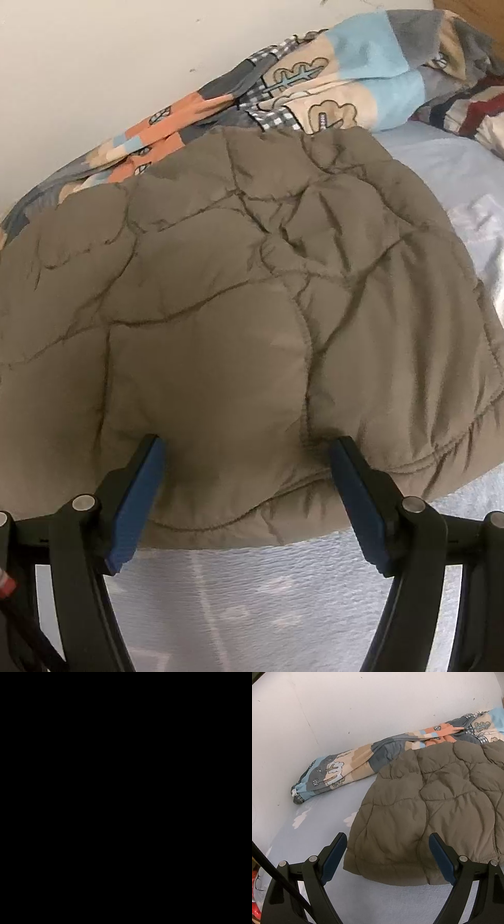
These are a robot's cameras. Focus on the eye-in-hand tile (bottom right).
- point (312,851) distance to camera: 305 mm
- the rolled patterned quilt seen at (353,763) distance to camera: 562 mm
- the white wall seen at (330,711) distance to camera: 804 mm
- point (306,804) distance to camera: 660 mm
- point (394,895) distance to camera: 146 mm
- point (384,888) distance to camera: 163 mm
